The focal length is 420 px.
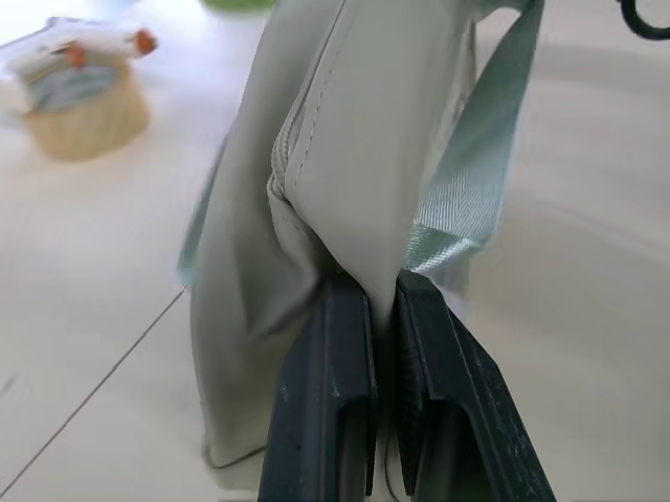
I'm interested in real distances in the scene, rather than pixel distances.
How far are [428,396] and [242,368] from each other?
48 mm

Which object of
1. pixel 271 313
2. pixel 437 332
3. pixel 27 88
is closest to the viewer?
pixel 437 332

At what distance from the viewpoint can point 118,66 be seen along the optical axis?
380mm

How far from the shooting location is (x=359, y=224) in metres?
0.077

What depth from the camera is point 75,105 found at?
35.3 centimetres

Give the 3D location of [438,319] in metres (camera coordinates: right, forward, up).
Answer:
(0.017, 0.069, -0.011)

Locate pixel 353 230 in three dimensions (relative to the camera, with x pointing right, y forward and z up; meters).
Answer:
(0.003, 0.077, 0.004)

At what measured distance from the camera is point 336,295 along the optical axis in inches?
2.82

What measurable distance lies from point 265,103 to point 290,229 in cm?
3.4

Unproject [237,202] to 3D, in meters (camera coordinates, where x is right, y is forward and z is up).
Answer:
(-0.022, 0.092, 0.011)

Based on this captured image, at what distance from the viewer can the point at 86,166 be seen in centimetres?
37.1

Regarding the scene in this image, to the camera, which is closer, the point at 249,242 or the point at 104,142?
the point at 249,242

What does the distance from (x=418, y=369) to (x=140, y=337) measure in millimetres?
240

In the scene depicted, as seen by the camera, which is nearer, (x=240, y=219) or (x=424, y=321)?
(x=424, y=321)

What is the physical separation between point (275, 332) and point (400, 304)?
0.103 ft

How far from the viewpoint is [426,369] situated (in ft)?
0.206

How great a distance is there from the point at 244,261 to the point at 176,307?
0.200 metres

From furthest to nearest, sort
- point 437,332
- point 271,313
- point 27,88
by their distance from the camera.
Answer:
point 27,88, point 271,313, point 437,332

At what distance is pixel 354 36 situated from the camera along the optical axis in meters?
0.086

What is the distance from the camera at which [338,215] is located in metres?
0.077

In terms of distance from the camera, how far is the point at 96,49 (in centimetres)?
38.0
